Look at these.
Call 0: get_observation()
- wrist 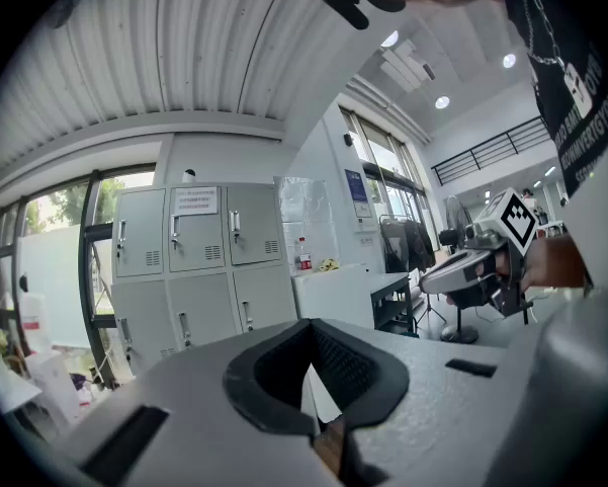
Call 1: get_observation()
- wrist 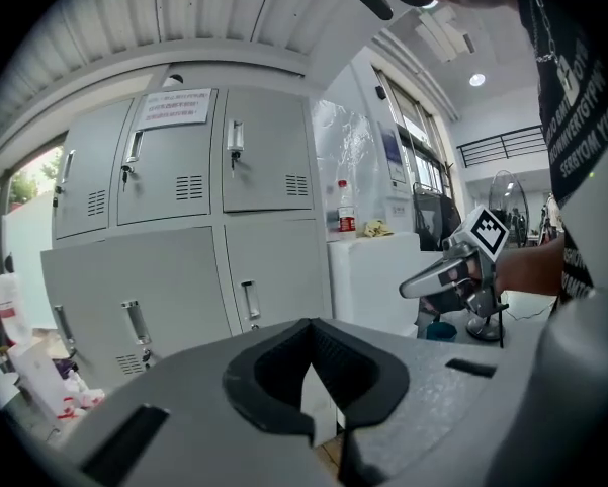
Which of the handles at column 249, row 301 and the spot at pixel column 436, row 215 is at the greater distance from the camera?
The spot at pixel column 436, row 215

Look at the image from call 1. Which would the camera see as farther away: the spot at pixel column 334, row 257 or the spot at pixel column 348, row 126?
The spot at pixel column 348, row 126

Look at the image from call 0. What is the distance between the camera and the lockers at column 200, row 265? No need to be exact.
2 feet

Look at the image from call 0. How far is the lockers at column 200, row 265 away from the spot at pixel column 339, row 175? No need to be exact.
6 feet

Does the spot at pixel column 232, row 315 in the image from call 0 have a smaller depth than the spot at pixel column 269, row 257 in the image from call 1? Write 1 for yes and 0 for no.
0

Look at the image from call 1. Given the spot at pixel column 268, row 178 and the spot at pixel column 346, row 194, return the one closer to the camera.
The spot at pixel column 268, row 178

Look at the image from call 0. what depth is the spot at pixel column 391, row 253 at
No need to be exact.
6 feet

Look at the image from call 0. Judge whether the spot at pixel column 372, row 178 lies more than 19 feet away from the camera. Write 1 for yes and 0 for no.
0

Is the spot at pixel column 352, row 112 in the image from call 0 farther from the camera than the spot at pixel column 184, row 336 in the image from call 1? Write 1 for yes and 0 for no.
1

